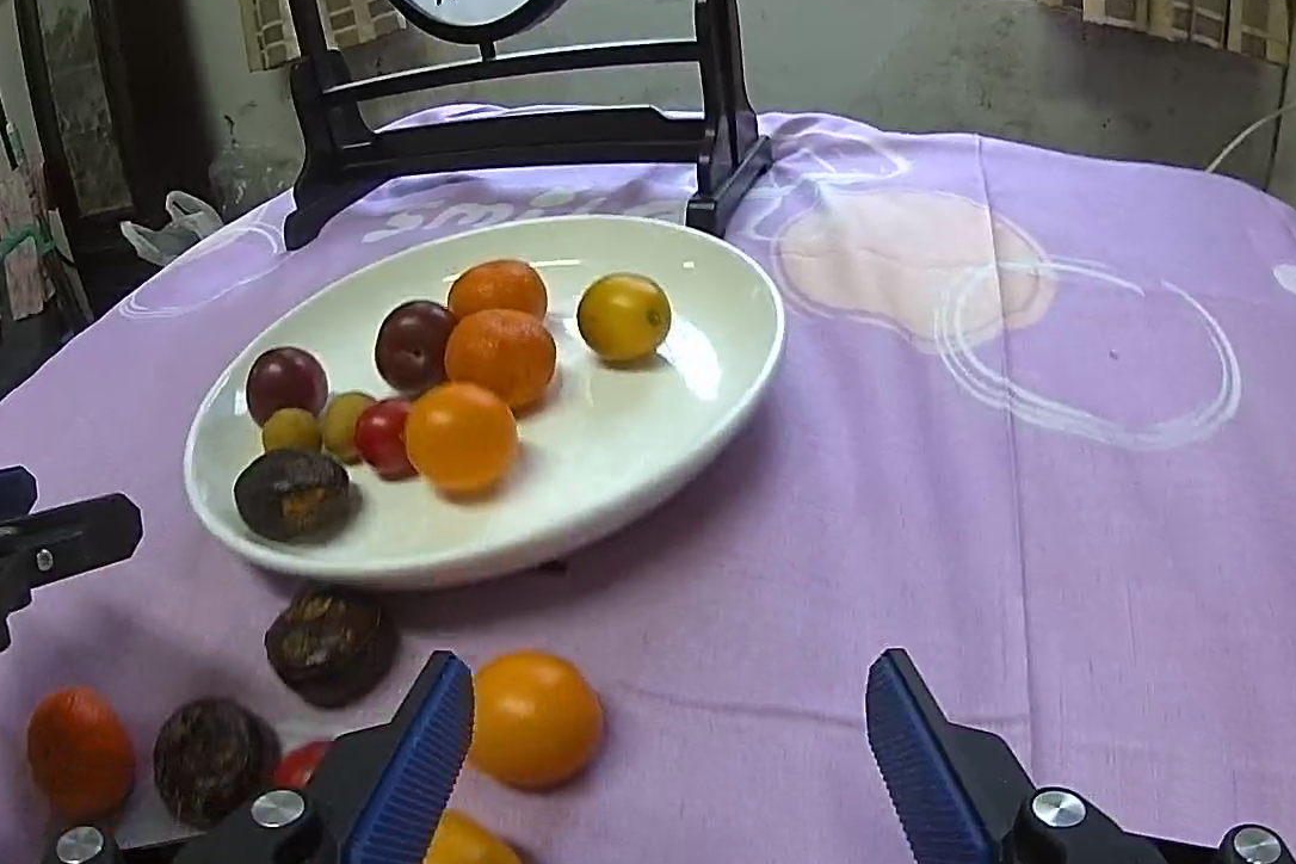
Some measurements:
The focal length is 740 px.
Input: To land on the bright orange @ x=499, y=284, should the white oval plate @ x=618, y=440 move up or down on screen? Format: JSON
Output: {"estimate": "up"}
Input: To reach the bright orange @ x=499, y=284 in this image, which way should the small orange @ x=460, y=430 go vertically? Format: JSON
Output: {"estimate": "up"}
Input: Is the gripper opening of 1.8 cm too narrow to fit around the small orange @ x=460, y=430? Format: JSON
Output: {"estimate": true}
